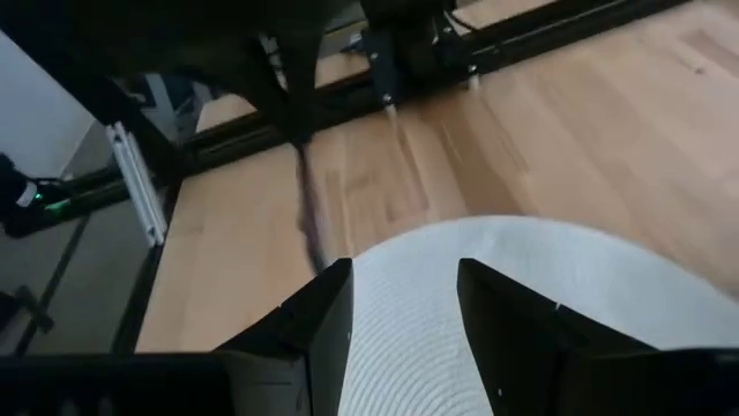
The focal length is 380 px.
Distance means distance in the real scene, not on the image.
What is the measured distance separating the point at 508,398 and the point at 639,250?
263mm

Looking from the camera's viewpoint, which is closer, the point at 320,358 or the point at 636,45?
the point at 320,358

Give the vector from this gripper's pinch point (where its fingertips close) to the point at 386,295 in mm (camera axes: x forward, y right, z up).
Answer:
(206, -1, -54)

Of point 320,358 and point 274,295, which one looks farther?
point 274,295

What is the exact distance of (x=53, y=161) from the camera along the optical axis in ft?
8.508

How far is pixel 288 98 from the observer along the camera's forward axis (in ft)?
0.476

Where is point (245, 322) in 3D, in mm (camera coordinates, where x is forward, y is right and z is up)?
(342, -120, -104)

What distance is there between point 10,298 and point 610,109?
2568 mm

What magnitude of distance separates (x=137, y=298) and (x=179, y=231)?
3.50 inches

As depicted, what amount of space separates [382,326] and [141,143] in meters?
0.390

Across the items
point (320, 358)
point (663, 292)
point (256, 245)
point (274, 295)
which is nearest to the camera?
point (320, 358)

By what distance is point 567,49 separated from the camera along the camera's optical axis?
0.451 metres

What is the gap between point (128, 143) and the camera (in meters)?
0.450

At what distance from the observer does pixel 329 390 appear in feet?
0.244

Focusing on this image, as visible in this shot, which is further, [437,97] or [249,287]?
[437,97]

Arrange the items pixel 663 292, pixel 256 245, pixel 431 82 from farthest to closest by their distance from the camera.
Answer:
pixel 431 82 > pixel 256 245 > pixel 663 292

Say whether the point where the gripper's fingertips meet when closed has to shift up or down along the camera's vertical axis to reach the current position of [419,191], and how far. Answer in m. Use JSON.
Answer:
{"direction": "up", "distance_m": 0.038}

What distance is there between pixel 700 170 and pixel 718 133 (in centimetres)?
4.8

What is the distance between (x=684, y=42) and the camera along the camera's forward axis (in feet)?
1.312

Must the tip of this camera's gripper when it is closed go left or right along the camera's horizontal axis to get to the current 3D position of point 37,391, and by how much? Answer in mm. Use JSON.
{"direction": "left", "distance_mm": 41}

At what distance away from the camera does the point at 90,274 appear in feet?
5.897

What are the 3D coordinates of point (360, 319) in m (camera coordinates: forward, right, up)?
(0.309, -0.012, -0.091)

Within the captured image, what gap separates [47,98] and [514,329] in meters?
3.555

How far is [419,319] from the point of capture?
0.294 m

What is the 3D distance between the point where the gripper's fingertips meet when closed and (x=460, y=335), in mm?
191

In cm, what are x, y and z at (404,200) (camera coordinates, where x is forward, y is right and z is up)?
(37.7, 3.0, 1.0)

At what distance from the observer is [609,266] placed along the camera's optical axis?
0.275 m
